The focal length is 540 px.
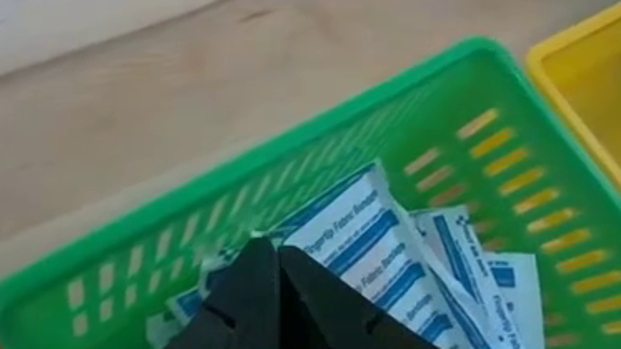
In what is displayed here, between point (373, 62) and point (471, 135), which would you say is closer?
point (471, 135)

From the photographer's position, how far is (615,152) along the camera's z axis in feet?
0.84

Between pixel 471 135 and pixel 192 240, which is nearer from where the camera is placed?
pixel 192 240

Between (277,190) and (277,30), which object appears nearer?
(277,190)

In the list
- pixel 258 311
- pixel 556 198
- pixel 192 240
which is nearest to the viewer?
pixel 258 311

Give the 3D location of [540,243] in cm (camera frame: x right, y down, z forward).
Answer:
(6.9, 2.1, 17.5)

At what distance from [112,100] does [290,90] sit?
65mm

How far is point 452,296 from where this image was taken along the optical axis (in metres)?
0.15

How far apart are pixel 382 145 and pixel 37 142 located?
0.10 metres

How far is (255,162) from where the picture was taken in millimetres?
117

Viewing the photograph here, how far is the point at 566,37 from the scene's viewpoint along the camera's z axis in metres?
0.18

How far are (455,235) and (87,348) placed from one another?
0.11 m

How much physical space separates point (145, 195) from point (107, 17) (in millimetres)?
68

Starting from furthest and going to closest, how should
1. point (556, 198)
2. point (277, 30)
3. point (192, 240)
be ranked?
point (277, 30), point (556, 198), point (192, 240)

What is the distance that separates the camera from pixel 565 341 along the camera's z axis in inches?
7.05

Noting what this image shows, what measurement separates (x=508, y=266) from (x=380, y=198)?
0.152ft

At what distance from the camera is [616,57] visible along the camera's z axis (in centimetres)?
27.8

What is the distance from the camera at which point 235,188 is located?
118 millimetres

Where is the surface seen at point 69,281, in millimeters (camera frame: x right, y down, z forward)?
(-46, 21, 98)

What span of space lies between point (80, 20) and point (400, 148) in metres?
0.12

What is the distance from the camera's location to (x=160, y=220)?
105 mm

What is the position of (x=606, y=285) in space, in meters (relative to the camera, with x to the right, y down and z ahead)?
(0.083, 0.031, 0.166)

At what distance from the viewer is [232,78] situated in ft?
0.63
